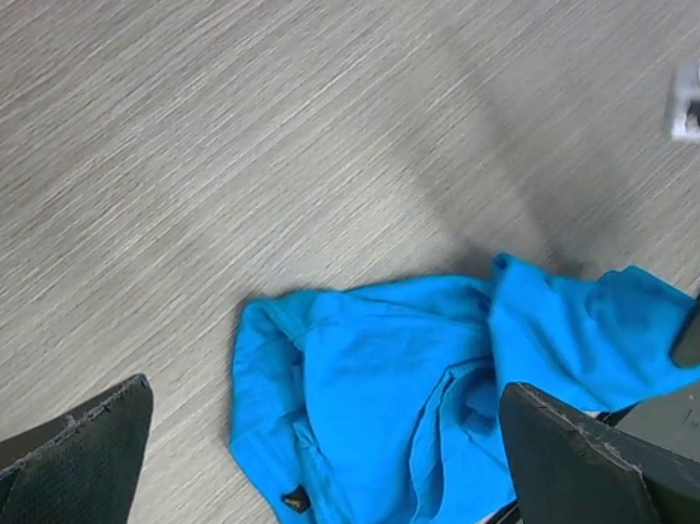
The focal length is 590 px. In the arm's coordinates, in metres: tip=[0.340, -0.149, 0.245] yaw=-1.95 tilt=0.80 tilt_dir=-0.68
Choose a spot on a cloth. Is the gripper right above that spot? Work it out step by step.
Cloth: at (366, 389)
Going straight down, the gripper lands at: (226, 301)
Gap right in the picture ≈ 0.090 m
Gap up in the picture ≈ -0.061 m
Picture right, in the arm's axes = (cos(yaw), sin(yaw)) = (cos(-1.95), sin(-1.95)) = (-0.370, -0.929)
Picture up, in the arm's axes = (-sin(yaw), cos(yaw)) = (0.929, -0.370)
Move = gap right × picture right + gap up × picture up = 0.090 × (-0.370, -0.929) + (-0.061) × (0.929, -0.370) = (-0.090, -0.061) m
Goal = tip + move = (0.340, -0.149) + (-0.090, -0.061) = (0.250, -0.210) m
Length of the move = √((-0.090)² + (-0.061)²) = 0.109 m
Lined up (within 0.02 m)? 0.109 ≥ 0.02, so no
